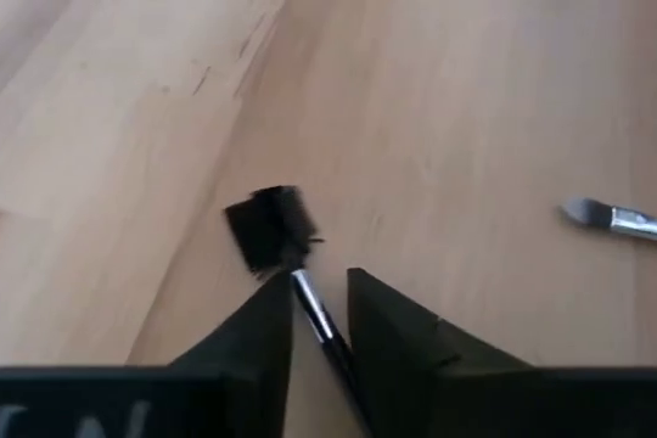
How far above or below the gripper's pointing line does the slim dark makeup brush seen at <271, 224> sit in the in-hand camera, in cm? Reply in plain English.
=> 2 cm up.
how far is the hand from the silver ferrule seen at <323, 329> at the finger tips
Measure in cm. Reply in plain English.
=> Approximately 2 cm.
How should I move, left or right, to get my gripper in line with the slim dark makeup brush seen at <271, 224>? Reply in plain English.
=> Confirmed: left.
